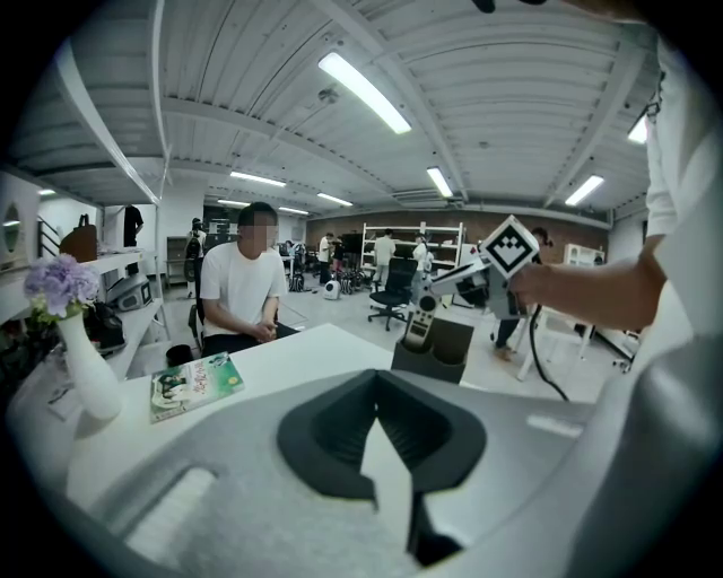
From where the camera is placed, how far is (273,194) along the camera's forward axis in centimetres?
470.1

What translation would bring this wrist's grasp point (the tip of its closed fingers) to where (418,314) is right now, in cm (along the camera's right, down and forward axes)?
(9.9, 1.1, 25.1)

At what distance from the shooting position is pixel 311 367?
40.6 centimetres

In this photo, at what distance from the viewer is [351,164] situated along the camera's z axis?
3003 millimetres

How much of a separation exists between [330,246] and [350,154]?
2526 millimetres

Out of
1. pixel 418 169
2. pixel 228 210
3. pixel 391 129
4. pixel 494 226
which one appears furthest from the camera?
pixel 228 210

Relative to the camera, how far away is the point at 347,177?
372.1 centimetres

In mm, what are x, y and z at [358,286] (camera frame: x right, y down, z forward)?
(-287, 28, 4426)

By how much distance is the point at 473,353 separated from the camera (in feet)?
5.98

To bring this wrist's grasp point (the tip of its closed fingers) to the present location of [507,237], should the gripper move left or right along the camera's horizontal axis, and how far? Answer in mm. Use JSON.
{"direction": "right", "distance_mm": 191}

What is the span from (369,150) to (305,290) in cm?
324.9

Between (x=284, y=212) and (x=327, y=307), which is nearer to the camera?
(x=327, y=307)

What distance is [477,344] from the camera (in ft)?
6.66

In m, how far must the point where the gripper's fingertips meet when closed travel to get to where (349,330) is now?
2.27

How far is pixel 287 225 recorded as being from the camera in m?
5.25

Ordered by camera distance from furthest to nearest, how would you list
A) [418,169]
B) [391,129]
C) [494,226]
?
[494,226]
[418,169]
[391,129]

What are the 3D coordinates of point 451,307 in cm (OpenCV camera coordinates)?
(183.4, 50.9, 360.2)

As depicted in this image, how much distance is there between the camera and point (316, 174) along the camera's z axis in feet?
11.72

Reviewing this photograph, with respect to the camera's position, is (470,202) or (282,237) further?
(282,237)

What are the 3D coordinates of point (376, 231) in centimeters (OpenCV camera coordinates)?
(22.0, -166.1, 516.9)

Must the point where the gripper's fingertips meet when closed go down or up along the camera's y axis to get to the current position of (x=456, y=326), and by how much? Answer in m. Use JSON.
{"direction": "down", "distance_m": 0.042}

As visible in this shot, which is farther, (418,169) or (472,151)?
(418,169)

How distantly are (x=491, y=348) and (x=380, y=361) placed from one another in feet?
7.48

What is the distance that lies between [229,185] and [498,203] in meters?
7.22

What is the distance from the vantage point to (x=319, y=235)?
20.130 feet

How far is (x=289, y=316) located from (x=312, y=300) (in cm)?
85.1

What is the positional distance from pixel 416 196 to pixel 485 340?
149.42 inches
